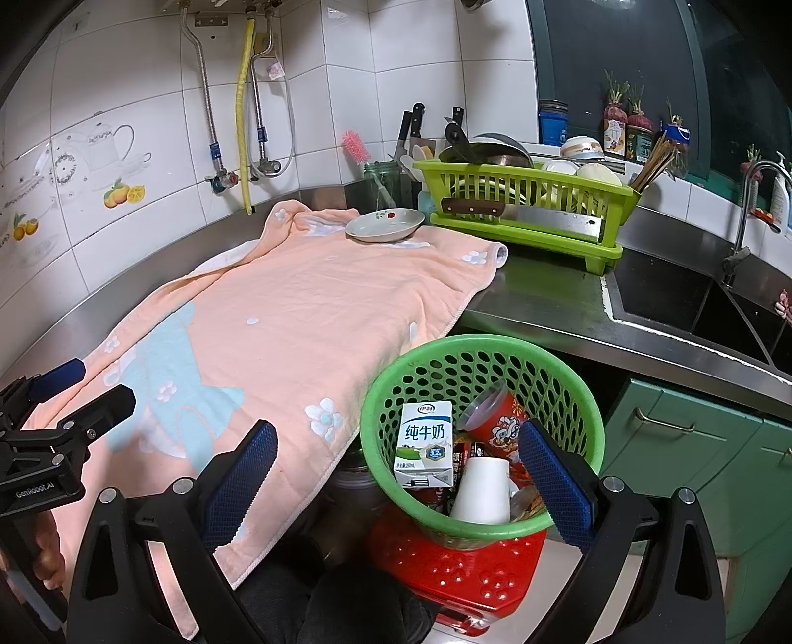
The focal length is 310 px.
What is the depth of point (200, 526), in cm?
5.4
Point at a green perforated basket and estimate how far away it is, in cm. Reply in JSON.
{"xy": [564, 366], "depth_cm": 34.7}
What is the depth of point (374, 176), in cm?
73.0
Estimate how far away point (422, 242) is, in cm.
61.2
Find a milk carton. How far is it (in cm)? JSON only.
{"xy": [425, 438], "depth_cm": 33.8}
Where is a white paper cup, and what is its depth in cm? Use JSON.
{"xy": [482, 490], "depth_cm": 29.2}
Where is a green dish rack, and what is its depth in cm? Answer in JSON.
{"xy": [521, 198], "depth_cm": 48.8}
